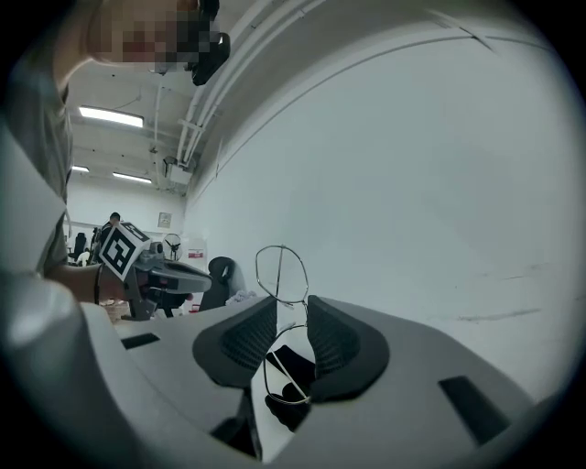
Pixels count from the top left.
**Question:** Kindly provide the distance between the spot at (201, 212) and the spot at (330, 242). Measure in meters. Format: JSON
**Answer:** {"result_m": 2.12}

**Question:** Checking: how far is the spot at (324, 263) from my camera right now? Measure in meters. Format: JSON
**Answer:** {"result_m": 0.46}

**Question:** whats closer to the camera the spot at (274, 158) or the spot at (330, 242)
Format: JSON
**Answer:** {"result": "spot at (330, 242)"}

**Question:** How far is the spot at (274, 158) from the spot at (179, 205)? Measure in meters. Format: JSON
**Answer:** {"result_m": 5.29}

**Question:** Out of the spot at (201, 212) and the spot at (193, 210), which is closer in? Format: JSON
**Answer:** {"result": "spot at (201, 212)"}

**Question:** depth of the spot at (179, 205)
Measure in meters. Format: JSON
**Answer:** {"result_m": 4.13}

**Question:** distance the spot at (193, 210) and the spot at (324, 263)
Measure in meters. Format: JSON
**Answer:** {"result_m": 3.07}

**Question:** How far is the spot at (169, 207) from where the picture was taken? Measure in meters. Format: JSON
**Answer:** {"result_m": 3.86}

